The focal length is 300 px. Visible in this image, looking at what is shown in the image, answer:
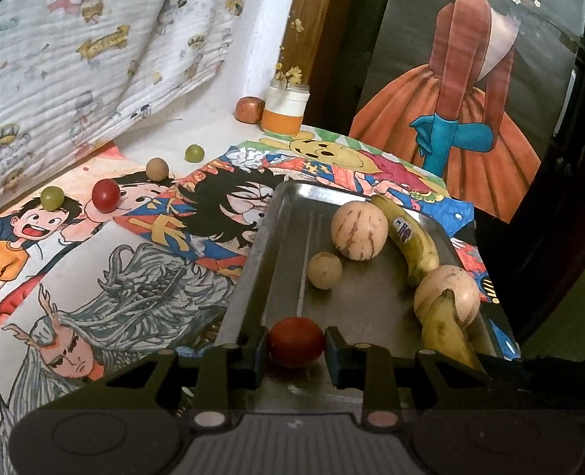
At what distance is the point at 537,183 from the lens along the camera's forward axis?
2.283 feet

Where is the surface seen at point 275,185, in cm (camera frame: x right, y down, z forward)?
(-2.1, -6.5, 36.5)

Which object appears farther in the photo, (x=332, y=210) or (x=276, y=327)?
(x=332, y=210)

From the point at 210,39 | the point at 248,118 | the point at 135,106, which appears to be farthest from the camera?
the point at 248,118

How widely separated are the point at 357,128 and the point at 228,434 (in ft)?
2.88

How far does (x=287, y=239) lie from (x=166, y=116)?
0.33 meters

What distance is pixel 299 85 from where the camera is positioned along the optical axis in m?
0.52

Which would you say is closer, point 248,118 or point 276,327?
point 276,327

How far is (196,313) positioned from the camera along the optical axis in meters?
0.18

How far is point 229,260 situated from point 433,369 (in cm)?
17.9

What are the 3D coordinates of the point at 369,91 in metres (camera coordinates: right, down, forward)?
(0.218, -0.423, 0.755)

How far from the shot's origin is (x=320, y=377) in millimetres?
159

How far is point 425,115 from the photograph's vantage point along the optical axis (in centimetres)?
73.6

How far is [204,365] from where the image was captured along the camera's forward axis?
8.3 cm

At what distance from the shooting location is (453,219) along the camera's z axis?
370 mm

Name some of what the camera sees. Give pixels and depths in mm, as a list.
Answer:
- red tomato (296,342): 140 mm
- bench (221,118): 587 mm
- steel tray (261,241): 238 mm

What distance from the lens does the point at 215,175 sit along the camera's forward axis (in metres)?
0.35

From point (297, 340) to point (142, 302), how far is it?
105 mm
